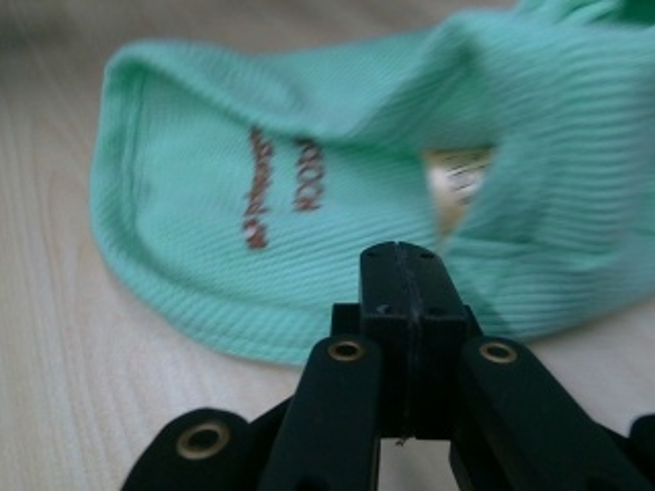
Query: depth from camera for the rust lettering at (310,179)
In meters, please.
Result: Approximately 0.139 m.
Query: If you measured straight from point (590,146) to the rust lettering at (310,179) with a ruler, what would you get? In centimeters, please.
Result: Approximately 7.7 cm.
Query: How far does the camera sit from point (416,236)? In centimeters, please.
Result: Approximately 11.7 cm.
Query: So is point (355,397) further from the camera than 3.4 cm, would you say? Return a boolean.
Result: True
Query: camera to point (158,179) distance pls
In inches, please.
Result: Approximately 6.3 in.
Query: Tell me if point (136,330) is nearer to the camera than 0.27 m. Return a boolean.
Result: True
